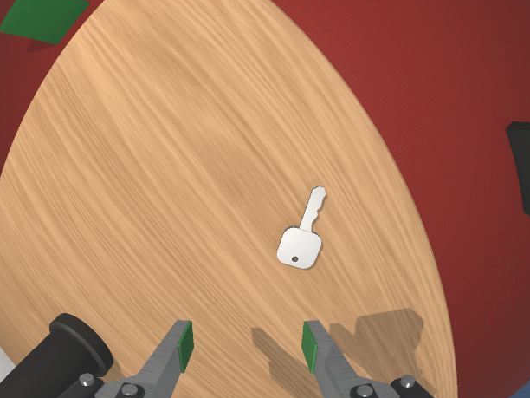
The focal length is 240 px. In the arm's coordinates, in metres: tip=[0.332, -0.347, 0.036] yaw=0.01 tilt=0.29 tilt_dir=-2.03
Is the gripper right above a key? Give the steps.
Key: at (302, 235)
Spot straight below the gripper: (259, 275)
Gap right in the image ≈ 0.025 m
Gap up in the image ≈ 0.032 m
Image right, in the arm's axes = (cos(yaw), sin(yaw)) = (cos(0.01), sin(0.01)) = (1.000, 0.010)
Image up, in the arm's axes = (-sin(yaw), cos(yaw)) = (-0.010, 1.000)
Move = gap right × image right + gap up × image up = 0.025 × (1.000, 0.010) + 0.032 × (-0.010, 1.000) = (0.025, 0.032) m
Goal = tip + move = (0.332, -0.347) + (0.025, 0.032) = (0.357, -0.315) m
Length of the move = √(0.025² + 0.032²) = 0.041 m
Lined up (within 0.02 m)? 0.041 ≥ 0.02, so no
